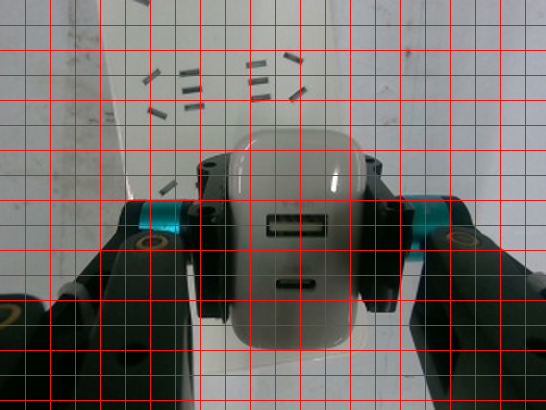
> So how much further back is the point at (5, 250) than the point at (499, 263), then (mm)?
94
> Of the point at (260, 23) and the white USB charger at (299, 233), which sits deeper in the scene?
point at (260, 23)
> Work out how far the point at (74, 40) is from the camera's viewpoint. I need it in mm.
161
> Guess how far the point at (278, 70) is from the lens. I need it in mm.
141
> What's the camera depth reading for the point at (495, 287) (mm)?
65
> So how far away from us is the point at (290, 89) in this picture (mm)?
141
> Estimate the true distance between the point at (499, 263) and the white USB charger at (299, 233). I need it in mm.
44
